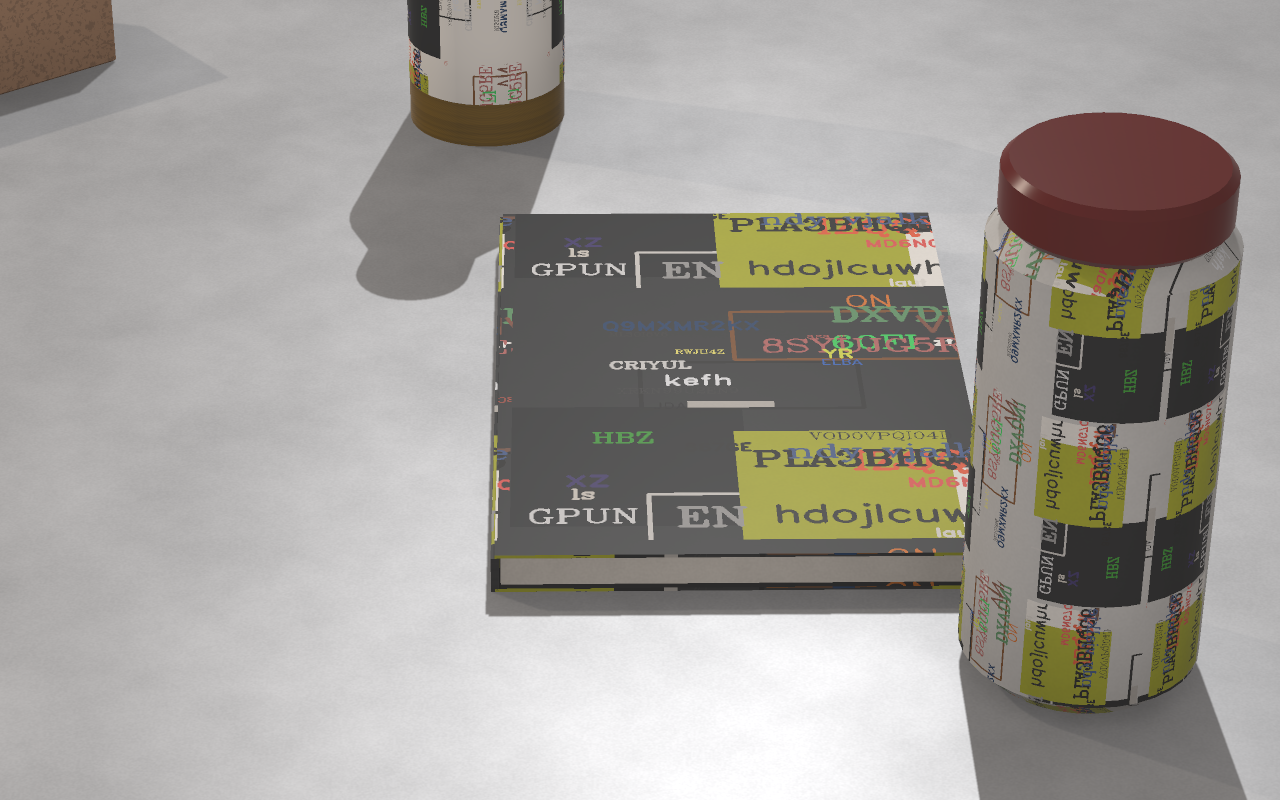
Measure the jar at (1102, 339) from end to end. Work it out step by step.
Actual size ≈ 14.7 cm
Opposite edges: (1061, 711), (1128, 113)
Size in the image = √((1128 − 1061)² + (711 − 113)²) = 602 px
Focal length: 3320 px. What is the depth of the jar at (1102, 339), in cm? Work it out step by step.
Depth = focal length × actual size / size in the image = 3320 × 14.7 / 602 = 81.1 cm
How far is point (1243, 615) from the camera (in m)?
0.856
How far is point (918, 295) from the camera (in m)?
0.981
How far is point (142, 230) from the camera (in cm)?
103.7
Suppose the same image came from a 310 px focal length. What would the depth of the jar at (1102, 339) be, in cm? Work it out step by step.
Depth = focal length × actual size / size in the image = 310 × 14.7 / 602 = 7.6 cm
